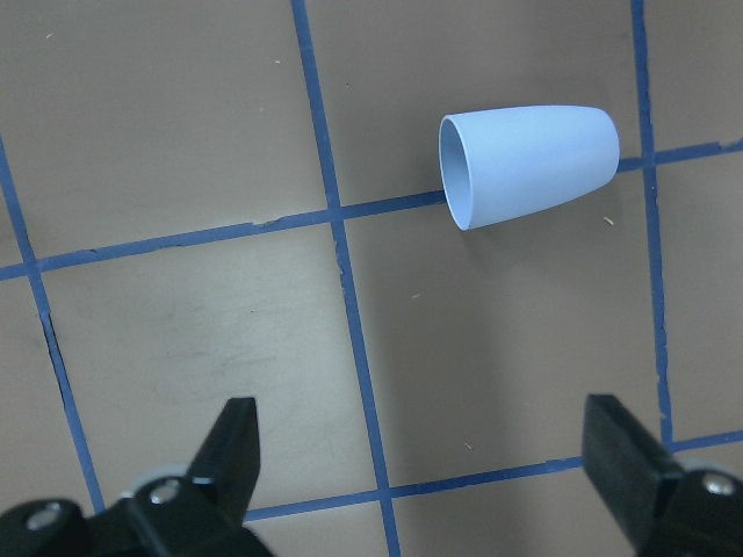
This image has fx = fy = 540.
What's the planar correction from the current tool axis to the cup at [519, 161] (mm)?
70 mm to the right / 71 mm up
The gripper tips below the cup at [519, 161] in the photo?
Yes
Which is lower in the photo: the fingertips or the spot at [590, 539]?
The spot at [590, 539]
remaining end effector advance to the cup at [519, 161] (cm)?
Around 19.8 cm
